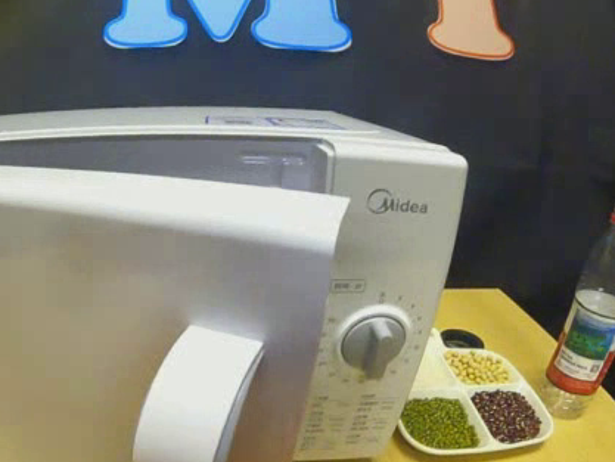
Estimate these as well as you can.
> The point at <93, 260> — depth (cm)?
11.6 centimetres
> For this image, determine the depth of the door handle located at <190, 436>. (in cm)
9.7 centimetres
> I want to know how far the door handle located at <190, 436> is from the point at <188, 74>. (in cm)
59.9 centimetres
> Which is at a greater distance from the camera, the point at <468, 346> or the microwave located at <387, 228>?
The point at <468, 346>
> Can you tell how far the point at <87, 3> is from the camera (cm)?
53.6 centimetres
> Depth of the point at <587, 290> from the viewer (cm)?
35.8 centimetres
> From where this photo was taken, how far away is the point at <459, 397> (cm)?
38.6 centimetres
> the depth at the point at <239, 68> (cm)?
61.8 centimetres
